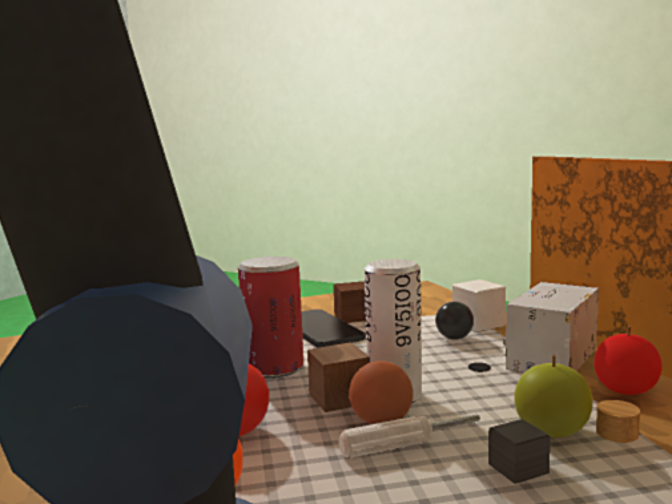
Looking at the cube at pixel <334, 374> and pixel <77, 456>, what sits nearer the lens is pixel <77, 456>.
Looking at the screwdriver at pixel <393, 435> and the ball at pixel <454, 319>, what sits nearer the lens is the screwdriver.
Looking at the cylinder at pixel <618, 420> and pixel <129, 60>, what sits nearer the lens is pixel <129, 60>.
Looking at pixel <121, 222> and pixel <362, 311>, what sits nearer the lens is pixel <121, 222>.
